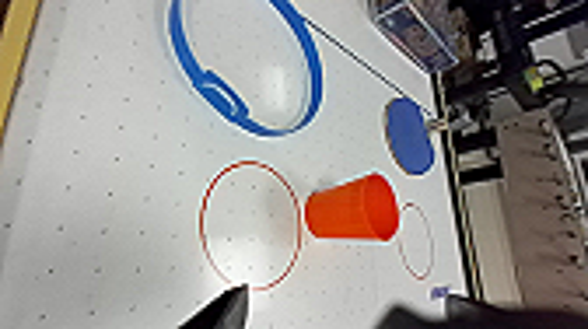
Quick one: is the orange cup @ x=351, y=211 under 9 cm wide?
Yep
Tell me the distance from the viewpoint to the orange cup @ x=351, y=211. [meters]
The camera is 0.311 m from the orange cup @ x=351, y=211.
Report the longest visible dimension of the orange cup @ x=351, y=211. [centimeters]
It comes to about 10.0 cm.
